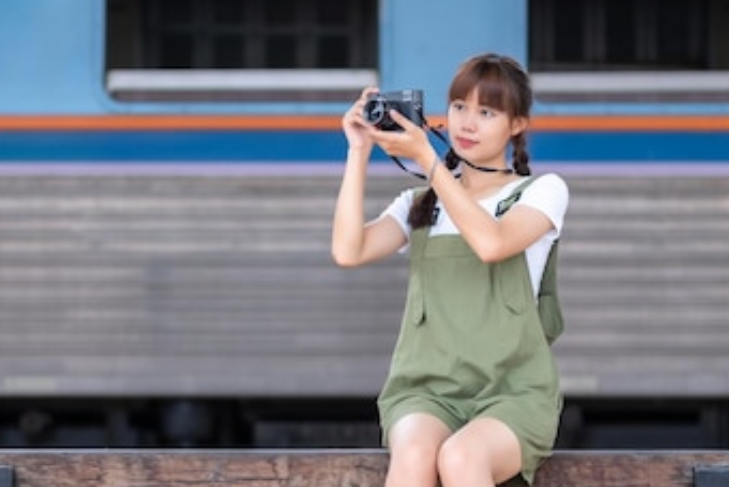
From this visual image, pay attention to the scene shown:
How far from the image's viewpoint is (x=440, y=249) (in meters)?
5.57

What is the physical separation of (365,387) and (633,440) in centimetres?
110

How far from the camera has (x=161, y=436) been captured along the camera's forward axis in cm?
839

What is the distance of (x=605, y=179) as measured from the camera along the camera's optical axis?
8034 mm

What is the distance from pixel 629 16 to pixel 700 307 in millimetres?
1104

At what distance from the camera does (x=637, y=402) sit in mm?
8460

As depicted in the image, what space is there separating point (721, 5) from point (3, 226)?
2690 mm

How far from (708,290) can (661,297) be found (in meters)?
0.17

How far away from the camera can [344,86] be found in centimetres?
807

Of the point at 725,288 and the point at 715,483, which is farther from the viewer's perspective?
the point at 725,288

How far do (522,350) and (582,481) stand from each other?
14.6 inches

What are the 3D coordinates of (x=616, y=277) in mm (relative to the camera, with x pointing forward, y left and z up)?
(8037, -884, -120)

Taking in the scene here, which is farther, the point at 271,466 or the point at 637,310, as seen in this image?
the point at 637,310

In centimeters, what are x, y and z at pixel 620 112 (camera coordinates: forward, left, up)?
(805, -90, 46)

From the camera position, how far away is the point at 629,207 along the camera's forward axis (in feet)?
26.4

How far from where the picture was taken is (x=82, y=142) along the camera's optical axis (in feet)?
26.2

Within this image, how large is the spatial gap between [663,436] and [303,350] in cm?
142

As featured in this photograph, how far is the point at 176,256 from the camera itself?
8007 millimetres

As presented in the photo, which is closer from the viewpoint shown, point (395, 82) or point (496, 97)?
point (496, 97)

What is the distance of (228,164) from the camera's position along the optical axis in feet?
26.2

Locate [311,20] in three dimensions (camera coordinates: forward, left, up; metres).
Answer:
(8.28, 0.19, 0.81)
